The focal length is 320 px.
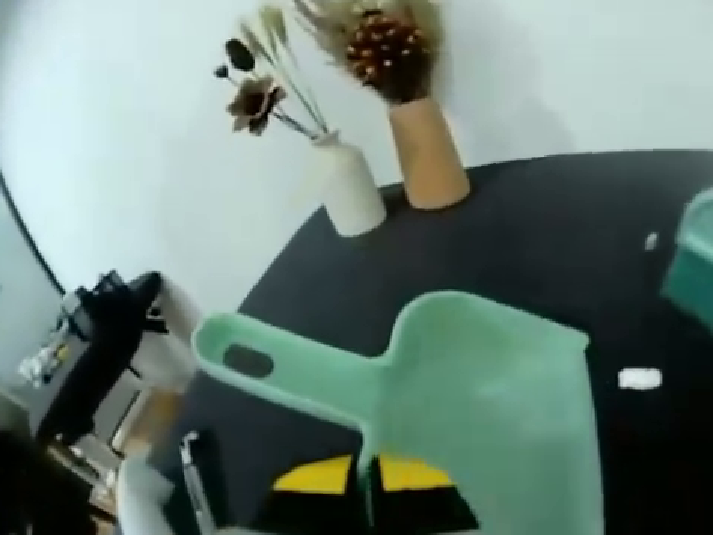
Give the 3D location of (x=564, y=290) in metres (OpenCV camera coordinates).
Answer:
(0.157, 0.013, 0.202)

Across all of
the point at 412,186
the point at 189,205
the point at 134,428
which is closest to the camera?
the point at 412,186

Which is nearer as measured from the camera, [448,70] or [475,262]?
[475,262]

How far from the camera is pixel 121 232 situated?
840 mm

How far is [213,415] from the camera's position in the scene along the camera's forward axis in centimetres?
23.9

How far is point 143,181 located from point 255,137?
1.290 feet

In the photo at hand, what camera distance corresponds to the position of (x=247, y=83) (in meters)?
0.292

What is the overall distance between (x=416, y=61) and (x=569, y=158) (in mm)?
283

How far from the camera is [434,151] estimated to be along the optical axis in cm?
35.5

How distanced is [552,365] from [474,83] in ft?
1.422

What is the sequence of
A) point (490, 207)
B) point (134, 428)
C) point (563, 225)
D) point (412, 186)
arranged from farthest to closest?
point (134, 428)
point (412, 186)
point (490, 207)
point (563, 225)

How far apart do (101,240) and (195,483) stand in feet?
3.755

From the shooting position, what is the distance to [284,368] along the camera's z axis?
11.2 centimetres

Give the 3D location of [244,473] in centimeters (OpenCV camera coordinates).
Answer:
(-8.0, 14.1, 17.7)

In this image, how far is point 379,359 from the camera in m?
0.120

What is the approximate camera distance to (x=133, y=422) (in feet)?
4.886

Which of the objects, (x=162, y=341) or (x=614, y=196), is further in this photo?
(x=162, y=341)

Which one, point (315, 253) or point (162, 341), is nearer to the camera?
point (315, 253)

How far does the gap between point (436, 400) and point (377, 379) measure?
3.8 centimetres

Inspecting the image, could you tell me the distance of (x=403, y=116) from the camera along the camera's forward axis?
1.124ft

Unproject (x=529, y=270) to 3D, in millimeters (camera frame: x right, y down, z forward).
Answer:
(143, -1, 235)

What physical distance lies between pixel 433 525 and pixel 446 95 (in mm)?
518

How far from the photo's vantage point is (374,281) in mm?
313
